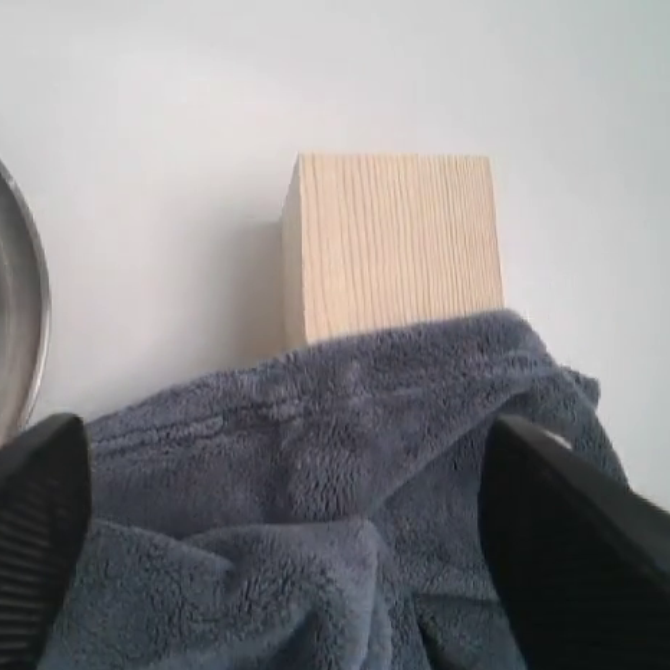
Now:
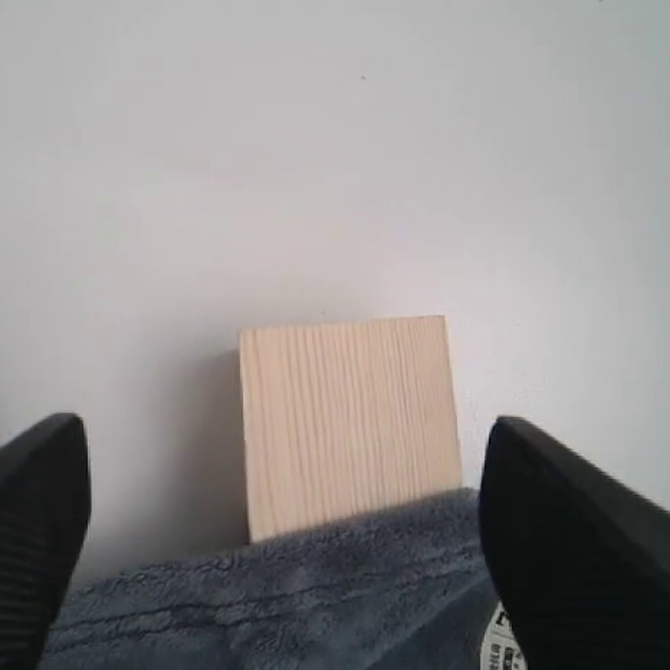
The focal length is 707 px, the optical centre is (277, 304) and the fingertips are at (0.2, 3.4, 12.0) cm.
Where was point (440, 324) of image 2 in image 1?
[485, 164]
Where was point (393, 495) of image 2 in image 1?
[439, 311]
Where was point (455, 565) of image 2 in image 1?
[498, 370]
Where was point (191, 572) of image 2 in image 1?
[245, 375]
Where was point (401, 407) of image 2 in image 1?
[448, 236]
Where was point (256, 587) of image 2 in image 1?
[311, 380]
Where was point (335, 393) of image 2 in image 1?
[387, 217]
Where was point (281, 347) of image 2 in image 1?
[337, 171]
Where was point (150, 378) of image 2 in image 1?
[191, 243]
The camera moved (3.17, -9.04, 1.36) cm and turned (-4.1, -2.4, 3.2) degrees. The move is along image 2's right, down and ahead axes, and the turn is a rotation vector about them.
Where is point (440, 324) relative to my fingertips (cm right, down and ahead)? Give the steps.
In image 1: (485, 164)
Lens distortion: small
Without the rotation = (485, 164) rotated by (4.1, 2.4, -3.2) degrees = (512, 96)
Disparity in y = 96 - 324 = -228 px
Pixels from centre = 96 - 304 = -208 px
Depth = (focal length × move down - pixels from centre × move ahead) / disparity = (707 × (-9.04) - (-208) × 1.36) / (-228) = (-6391.28 - (-282.88)) / (-228) = -6108.4 / (-228) = 26.8 cm
Right of the camera = (x - centre x) × depth / focal length = (440 - 277) × 26.8 / 707 = 6.2 cm
Down from the camera = (y - centre y) × depth / focal length = (324 - 304) × 26.8 / 707 = 0.8 cm
From the fingertips = (right, down, depth) - fingertips = (6.2, 0.8, 26.8) - (0.2, 3.4, 12.0) = (6.0, -2.6, 14.8) cm
If I closed now, would that point be between the fingertips? no
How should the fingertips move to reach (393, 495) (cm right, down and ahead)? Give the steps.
In image 1: (439, 311)
Lens distortion: small
Without the rotation = (439, 311) rotated by (4.1, 2.4, -3.2) degrees = (470, 250)
Disparity in y = 250 - 495 = -245 px
Pixels from centre = 250 - 304 = -54 px
Depth = (focal length × move down - pixels from centre × move ahead) / disparity = (707 × (-9.04) - (-54) × 1.36) / (-245) = (-6391.28 - (-73.44)) / (-245) = -6317.84 / (-245) = 25.8 cm
Right of the camera = (x - centre x) × depth / focal length = (393 - 277) × 25.8 / 707 = 4.2 cm
Down from the camera = (y - centre y) × depth / focal length = (495 - 304) × 25.8 / 707 = 7.0 cm
From the fingertips = (right, down, depth) - fingertips = (4.2, 7.0, 25.8) - (0.2, 3.4, 12.0) = (4.0, 3.6, 13.8) cm
If I closed now, would that point be between the fingertips? no
